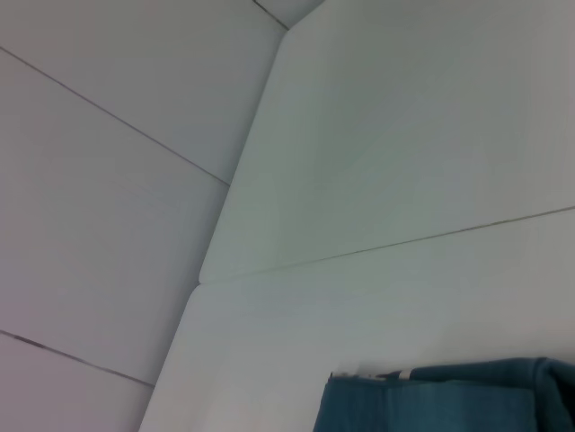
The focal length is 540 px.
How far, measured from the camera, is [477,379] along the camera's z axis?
0.398 m

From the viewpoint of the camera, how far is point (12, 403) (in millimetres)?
787

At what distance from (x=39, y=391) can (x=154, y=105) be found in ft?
1.653

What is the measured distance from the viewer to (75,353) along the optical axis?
846 mm

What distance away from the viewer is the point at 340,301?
593 millimetres

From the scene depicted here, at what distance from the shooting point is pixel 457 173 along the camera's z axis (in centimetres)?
54.1

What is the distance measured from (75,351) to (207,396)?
0.845 ft

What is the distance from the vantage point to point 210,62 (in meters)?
1.056

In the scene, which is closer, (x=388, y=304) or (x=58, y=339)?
(x=388, y=304)

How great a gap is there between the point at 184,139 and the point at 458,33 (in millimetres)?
536

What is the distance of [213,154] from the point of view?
1034 millimetres

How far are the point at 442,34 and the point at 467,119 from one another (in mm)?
168

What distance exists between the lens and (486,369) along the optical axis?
0.393 meters

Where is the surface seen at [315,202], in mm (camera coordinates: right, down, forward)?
(31, -23, 733)

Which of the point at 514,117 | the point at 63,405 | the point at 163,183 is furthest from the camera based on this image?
the point at 163,183

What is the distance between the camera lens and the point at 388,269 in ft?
1.821

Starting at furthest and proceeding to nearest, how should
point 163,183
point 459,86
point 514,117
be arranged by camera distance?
point 163,183, point 459,86, point 514,117

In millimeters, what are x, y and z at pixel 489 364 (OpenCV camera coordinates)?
(141, 105, 394)

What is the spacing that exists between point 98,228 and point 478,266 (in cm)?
64.2

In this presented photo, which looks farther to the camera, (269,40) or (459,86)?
(269,40)

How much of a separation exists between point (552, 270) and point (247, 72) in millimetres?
817

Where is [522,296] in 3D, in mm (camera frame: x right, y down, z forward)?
(176, 60, 421)
